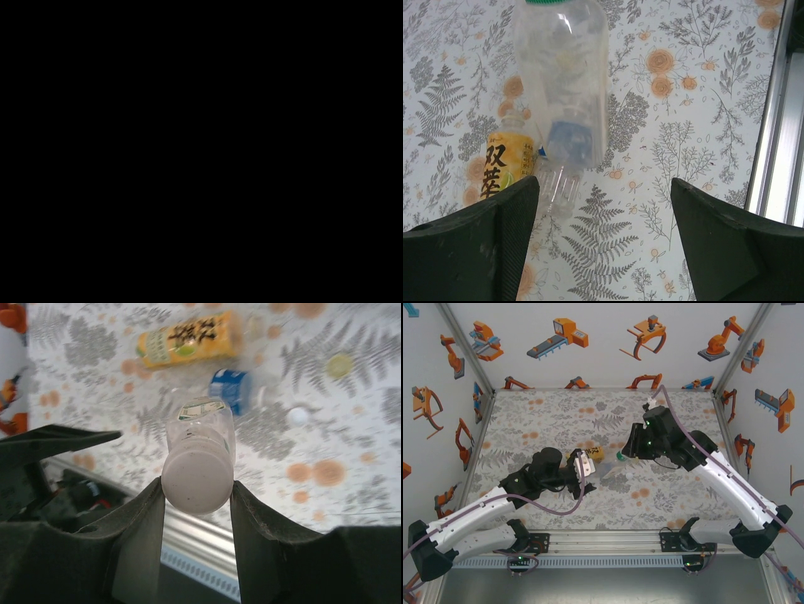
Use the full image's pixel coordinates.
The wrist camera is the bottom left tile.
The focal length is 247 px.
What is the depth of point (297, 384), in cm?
35.7
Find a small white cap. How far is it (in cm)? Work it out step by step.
Location: (297, 416)
Edges: (293, 408), (302, 426)
Apparent size = sqrt((302 - 293)**2 + (426 - 408)**2) = 20 px
Real size ~ 2.9 cm
Distance from the camera = focal length * real size / apparent size = 247 * 2.9 / 20 = 35.8 cm
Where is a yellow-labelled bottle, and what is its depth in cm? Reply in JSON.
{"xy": [188, 337], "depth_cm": 35.4}
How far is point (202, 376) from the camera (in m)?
0.419
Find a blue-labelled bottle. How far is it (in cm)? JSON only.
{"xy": [229, 388], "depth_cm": 34.0}
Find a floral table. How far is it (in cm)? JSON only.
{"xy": [376, 428], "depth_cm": 32.4}
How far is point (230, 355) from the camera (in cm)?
35.9
